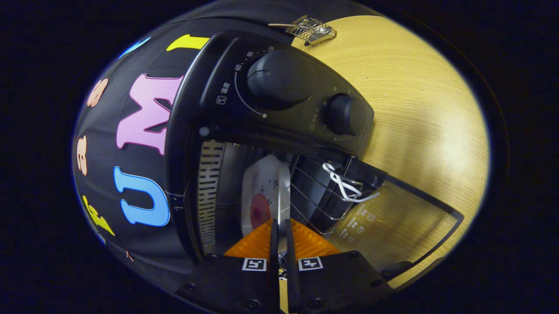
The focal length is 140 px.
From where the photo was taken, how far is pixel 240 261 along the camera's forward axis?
0.060 m

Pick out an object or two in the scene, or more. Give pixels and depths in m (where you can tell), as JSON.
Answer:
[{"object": "pale wooden table", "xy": [415, 113]}, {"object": "black toaster oven", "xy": [270, 122], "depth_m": 0.080}, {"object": "small wire rack", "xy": [311, 29]}]

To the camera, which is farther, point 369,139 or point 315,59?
point 369,139

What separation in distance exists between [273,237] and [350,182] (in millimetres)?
88

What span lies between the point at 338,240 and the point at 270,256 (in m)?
0.146

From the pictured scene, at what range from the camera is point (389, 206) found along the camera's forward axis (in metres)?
0.125

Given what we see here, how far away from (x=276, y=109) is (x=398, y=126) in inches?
6.08

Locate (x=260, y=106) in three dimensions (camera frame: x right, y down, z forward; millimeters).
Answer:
(-12, -35, 72)

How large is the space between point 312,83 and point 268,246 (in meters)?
0.127

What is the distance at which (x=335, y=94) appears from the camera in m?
0.095

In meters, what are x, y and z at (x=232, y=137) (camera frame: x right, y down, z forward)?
(-0.028, -0.016, 0.076)

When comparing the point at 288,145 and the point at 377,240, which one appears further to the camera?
the point at 377,240

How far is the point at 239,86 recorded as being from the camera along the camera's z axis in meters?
0.061

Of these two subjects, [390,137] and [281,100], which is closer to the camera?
[281,100]

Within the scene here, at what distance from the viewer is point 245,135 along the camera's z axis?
0.259 ft

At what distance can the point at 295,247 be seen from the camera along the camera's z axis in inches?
3.39

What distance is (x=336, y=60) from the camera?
0.688 ft

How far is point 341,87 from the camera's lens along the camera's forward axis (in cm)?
9.5
